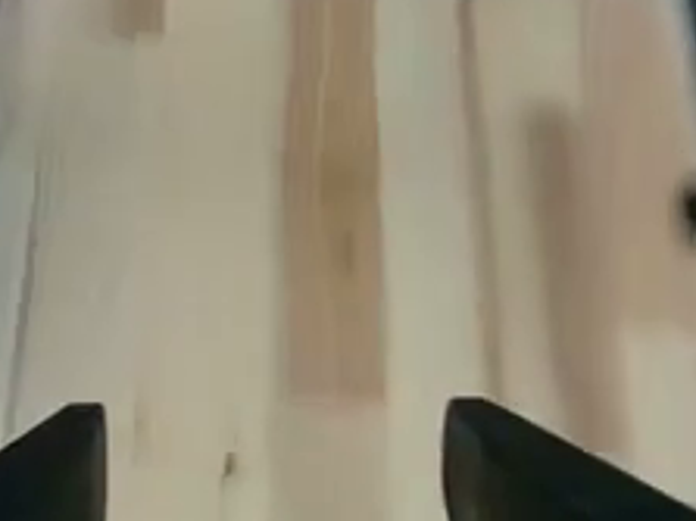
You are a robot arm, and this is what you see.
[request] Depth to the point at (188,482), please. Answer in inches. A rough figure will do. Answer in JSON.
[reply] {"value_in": 13}
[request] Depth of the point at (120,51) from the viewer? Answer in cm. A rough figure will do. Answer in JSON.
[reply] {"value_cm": 41}
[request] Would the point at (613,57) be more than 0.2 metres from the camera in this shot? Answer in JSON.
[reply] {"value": true}
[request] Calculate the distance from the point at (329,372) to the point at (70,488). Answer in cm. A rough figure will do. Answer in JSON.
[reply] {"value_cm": 29}
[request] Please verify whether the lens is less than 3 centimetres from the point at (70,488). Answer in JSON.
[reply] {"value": false}
